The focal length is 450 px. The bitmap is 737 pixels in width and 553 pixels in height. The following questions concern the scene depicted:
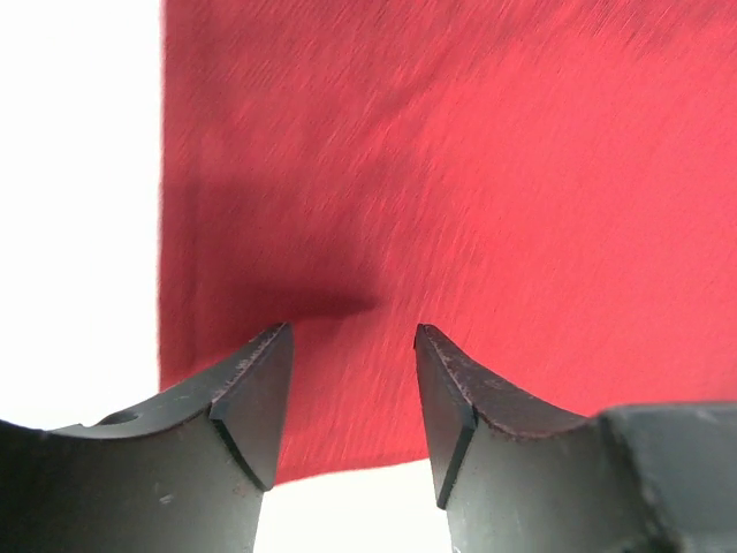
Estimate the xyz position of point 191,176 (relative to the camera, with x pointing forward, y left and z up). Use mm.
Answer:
(121, 48, 29)

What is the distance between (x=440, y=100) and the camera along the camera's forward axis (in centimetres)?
13.3

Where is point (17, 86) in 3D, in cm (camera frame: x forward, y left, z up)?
(10.0, 8.0, 4.4)

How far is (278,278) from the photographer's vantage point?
144 mm

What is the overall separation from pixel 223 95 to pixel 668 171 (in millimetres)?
168

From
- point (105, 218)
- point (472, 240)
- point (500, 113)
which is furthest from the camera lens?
point (472, 240)

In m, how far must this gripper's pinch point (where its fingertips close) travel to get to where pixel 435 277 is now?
0.038

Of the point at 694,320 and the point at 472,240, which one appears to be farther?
the point at 694,320

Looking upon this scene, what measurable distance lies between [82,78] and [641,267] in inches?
8.36

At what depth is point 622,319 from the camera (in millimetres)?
207

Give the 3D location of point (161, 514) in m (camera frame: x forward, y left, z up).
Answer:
(0.061, 0.029, -0.032)

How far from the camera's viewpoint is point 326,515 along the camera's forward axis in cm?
21.0

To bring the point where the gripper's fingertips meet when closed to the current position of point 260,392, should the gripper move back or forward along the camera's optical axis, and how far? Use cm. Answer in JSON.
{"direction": "back", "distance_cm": 4.3}

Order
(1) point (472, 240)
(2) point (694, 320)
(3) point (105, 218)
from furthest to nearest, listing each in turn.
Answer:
(2) point (694, 320), (1) point (472, 240), (3) point (105, 218)

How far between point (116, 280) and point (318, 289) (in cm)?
6.0

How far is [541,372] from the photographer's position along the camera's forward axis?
205 millimetres

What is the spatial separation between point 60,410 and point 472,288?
0.146 metres

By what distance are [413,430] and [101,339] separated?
4.98 inches

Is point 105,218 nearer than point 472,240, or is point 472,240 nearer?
point 105,218

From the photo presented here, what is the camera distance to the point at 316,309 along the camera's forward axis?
15.4 centimetres

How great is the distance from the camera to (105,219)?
0.120 m

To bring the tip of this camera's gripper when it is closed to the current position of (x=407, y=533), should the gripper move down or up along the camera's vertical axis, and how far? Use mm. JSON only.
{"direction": "down", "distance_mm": 119}

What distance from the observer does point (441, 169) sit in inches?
5.67

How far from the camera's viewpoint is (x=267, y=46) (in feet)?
0.373

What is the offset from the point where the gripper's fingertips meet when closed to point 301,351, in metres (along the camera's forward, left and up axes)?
(0.010, 0.019, -0.008)

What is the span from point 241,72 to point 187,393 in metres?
0.080
